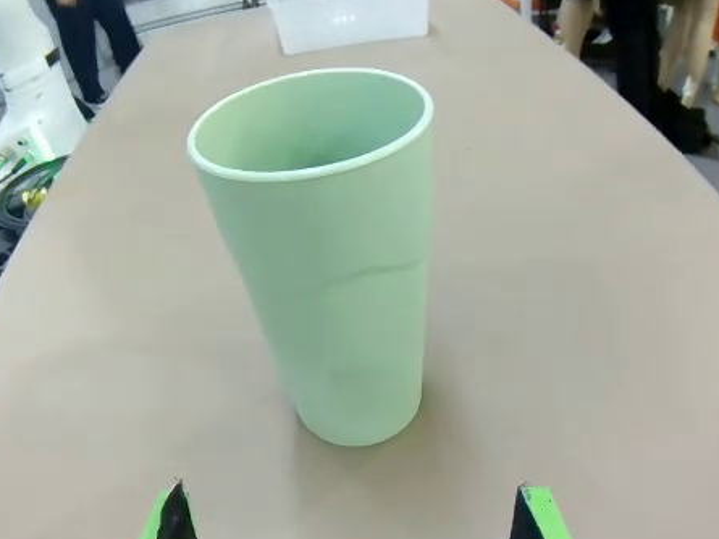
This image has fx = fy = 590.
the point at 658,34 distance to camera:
173 centimetres
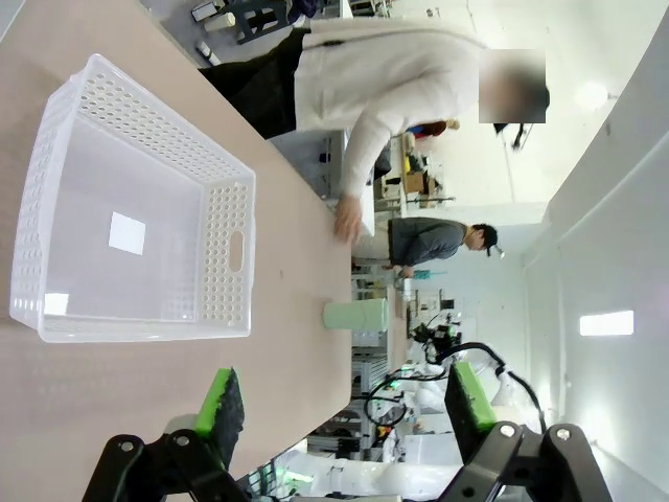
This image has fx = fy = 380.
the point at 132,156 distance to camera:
39 centimetres
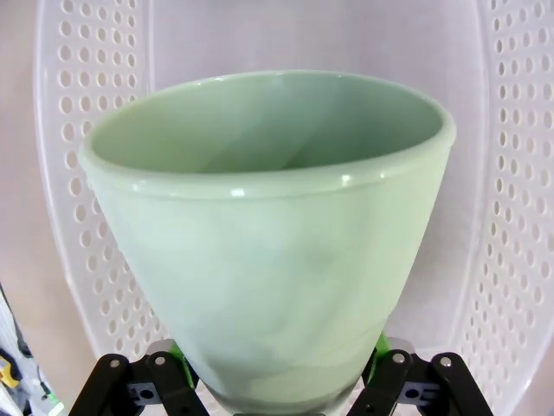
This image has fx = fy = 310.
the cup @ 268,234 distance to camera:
5 centimetres
